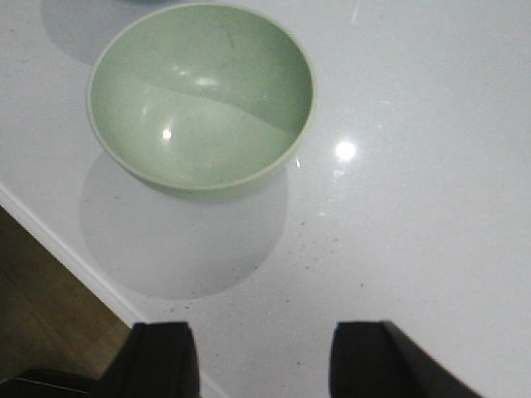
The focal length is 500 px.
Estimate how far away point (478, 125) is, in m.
0.351
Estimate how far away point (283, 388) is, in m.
0.282
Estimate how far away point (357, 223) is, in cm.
32.2
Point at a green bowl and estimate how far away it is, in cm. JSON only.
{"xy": [201, 88], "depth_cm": 34.4}
